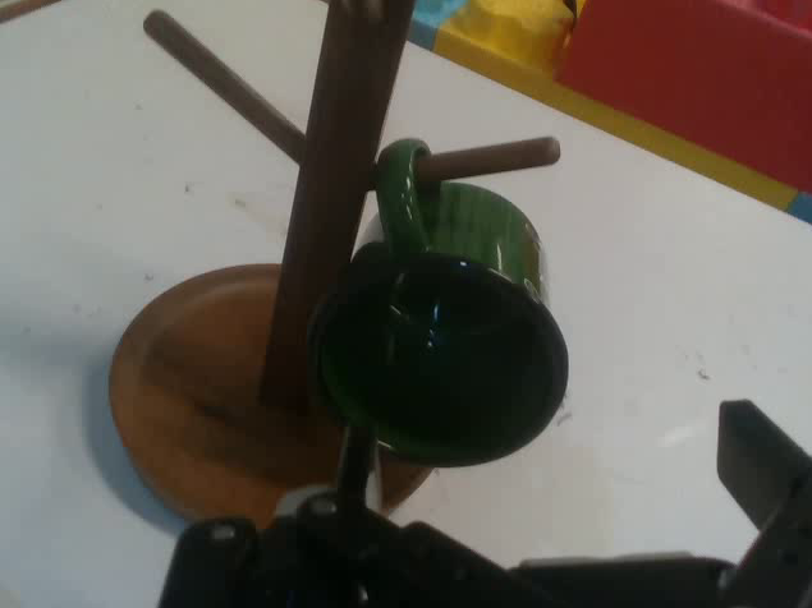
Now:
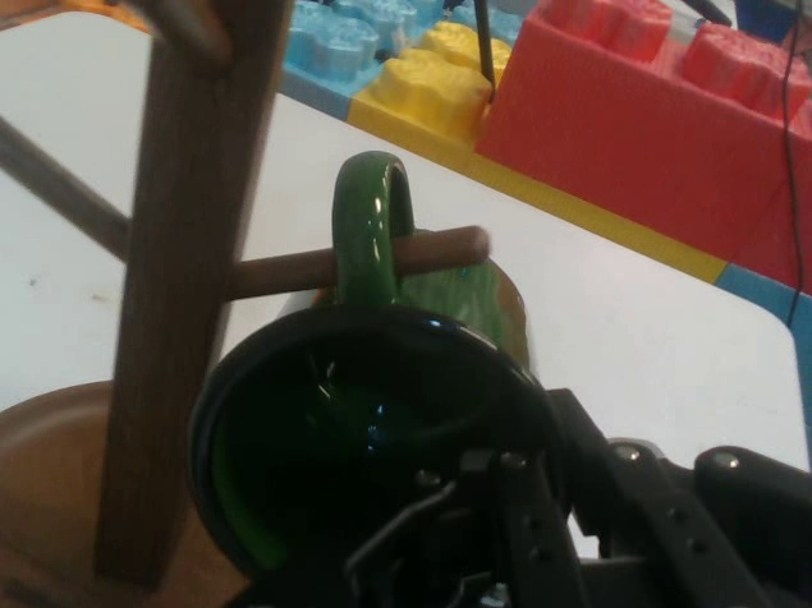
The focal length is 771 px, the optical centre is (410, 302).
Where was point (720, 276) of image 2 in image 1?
[791, 204]
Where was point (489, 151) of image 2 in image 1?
[568, 79]
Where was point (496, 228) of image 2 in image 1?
[570, 151]
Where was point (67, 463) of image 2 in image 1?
[230, 322]
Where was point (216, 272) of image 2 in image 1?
[362, 169]
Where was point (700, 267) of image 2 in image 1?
[770, 194]
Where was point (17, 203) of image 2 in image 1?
[168, 124]
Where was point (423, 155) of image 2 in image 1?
[504, 83]
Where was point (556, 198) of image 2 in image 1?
[632, 126]
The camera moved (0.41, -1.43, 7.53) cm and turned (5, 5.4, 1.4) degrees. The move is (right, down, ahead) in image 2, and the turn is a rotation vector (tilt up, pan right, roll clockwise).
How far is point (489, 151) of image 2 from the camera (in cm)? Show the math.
Same point in image 1: (568, 79)
Lens distortion: small
Without the rotation = (568, 79) rotated by (-5, -5.4, -1.4) degrees = (487, 150)
Shift in x = 487 - 489 = -2 px, too small to triangulate
Depth by eye ~ 83.9 cm
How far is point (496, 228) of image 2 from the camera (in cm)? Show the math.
Same point in image 1: (570, 151)
Lens distortion: small
Without the rotation = (570, 151) rotated by (-5, -5.4, -1.4) degrees = (491, 219)
Shift in y = 219 - 228 = -9 px, too small to triangulate
Depth by eye ~ 53.7 cm
